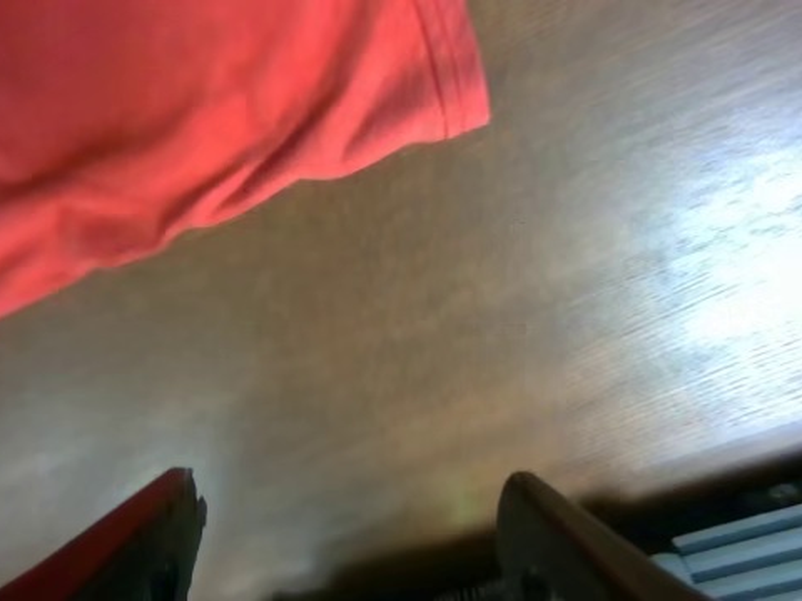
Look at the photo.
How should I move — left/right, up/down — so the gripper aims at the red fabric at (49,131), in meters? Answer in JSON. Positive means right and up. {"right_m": -0.118, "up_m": 0.043}
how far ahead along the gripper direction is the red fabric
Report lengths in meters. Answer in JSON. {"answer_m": 0.147}
